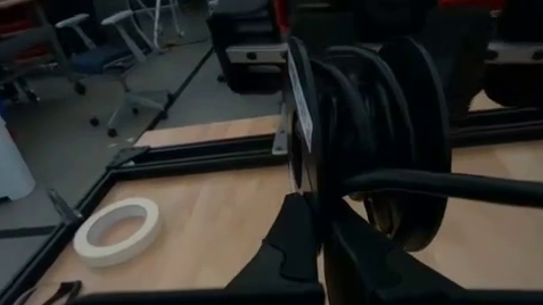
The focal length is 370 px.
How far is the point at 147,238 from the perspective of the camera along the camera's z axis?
0.488 meters

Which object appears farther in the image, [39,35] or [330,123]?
[39,35]

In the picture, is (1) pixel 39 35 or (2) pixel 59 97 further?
(2) pixel 59 97

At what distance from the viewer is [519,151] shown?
498mm

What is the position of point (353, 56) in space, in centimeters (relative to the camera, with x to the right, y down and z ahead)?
(2.7, -3.1, 11.8)

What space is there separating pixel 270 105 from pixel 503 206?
237.1 centimetres

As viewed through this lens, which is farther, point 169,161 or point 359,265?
point 169,161

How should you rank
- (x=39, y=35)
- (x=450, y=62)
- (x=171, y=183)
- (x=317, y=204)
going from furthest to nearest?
(x=39, y=35) > (x=171, y=183) > (x=450, y=62) > (x=317, y=204)

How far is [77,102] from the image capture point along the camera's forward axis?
146.19 inches

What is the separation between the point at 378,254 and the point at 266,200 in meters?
0.457

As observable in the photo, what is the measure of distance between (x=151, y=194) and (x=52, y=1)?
147.87 inches

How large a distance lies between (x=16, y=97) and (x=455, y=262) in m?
4.549

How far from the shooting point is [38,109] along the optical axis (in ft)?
12.337

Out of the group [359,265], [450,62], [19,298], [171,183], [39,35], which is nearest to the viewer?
[359,265]

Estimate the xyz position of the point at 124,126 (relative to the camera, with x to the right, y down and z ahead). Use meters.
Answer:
(-1.154, -0.201, 2.945)

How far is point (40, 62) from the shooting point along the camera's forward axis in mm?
3525

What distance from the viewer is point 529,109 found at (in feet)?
1.783

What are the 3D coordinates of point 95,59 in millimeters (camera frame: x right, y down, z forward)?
(-1320, -695, 2804)

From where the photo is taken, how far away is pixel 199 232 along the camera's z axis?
49.5 centimetres

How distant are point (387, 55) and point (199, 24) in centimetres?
507.0

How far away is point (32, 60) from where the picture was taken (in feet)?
11.616

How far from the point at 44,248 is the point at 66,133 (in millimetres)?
2945

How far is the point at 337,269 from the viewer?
0.273 feet
